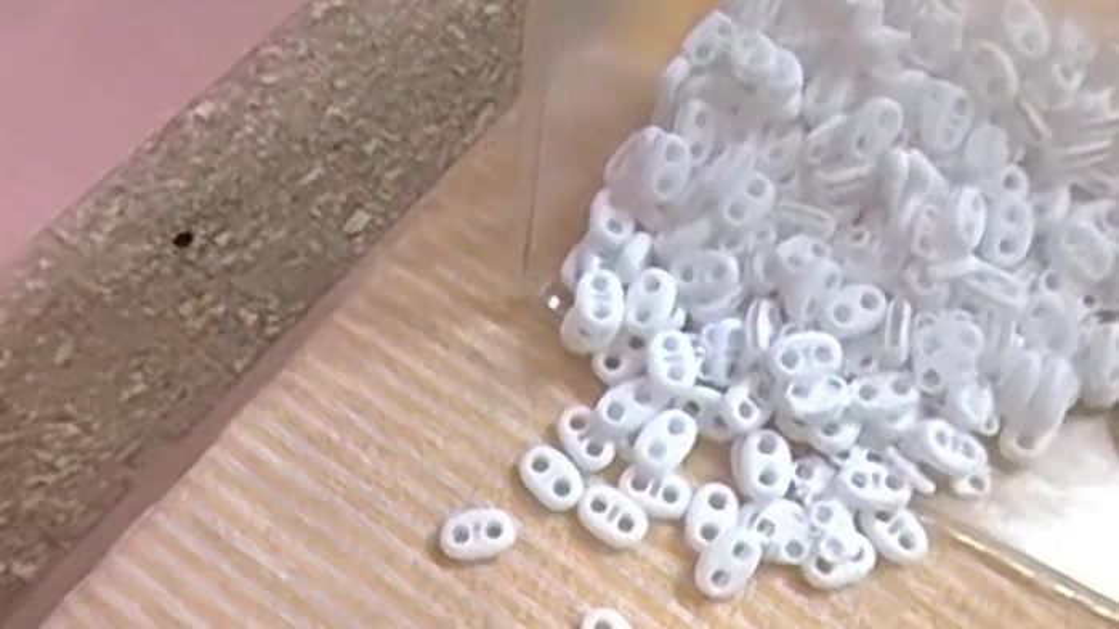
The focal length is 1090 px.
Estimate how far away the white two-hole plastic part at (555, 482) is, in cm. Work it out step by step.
Edges: (524, 452), (576, 504)
Real size ≈ 2.3 cm
Size in pixels = sqrt((576 - 524)^2 + (504 - 452)^2) = 74 px
Distance = focal length * real size / size in pixels = 1090 * 2.3 / 74 = 33.9 cm
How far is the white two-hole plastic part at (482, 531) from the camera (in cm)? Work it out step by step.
Edges: (439, 534), (516, 534)
Real size ≈ 2.4 cm
Size in pixels = 516 - 439 = 77 px
Distance = focal length * real size / size in pixels = 1090 * 2.4 / 77 = 34.0 cm
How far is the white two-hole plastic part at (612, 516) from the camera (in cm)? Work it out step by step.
Edges: (582, 496), (642, 539)
Real size ≈ 2.3 cm
Size in pixels = sqrt((642 - 582)^2 + (539 - 496)^2) = 74 px
Distance = focal length * real size / size in pixels = 1090 * 2.3 / 74 = 33.9 cm
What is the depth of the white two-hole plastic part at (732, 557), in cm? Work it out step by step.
Edges: (750, 529), (705, 594)
Real size ≈ 2.4 cm
Size in pixels = sqrt((750 - 705)^2 + (594 - 529)^2) = 79 px
Distance = focal length * real size / size in pixels = 1090 * 2.4 / 79 = 33.1 cm
